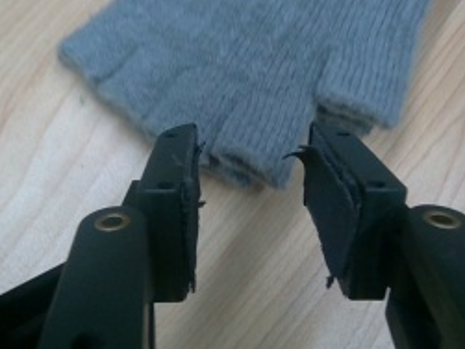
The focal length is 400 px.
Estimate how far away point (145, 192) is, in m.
0.079
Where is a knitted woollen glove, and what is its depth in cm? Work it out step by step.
Location: (256, 39)
Opposite edges: (69, 64), (410, 64)
Size in pixels = 410 - 69 = 341 px
Real size ~ 12.8 cm
Depth = focal length * real size / size in pixels = 400 * 12.8 / 341 = 15.0 cm
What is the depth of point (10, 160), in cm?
14.3
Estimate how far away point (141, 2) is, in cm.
16.1
